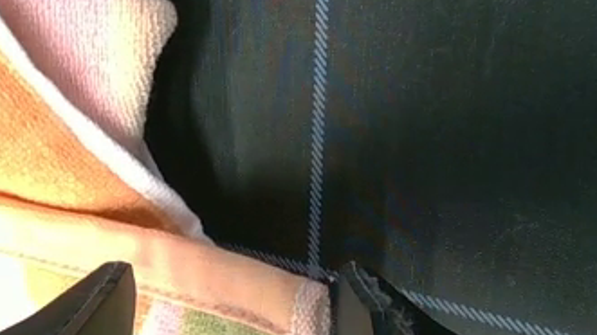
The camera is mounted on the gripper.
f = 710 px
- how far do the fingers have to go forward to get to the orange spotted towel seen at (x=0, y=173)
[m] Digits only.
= 0.039
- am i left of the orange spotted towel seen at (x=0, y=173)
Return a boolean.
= False
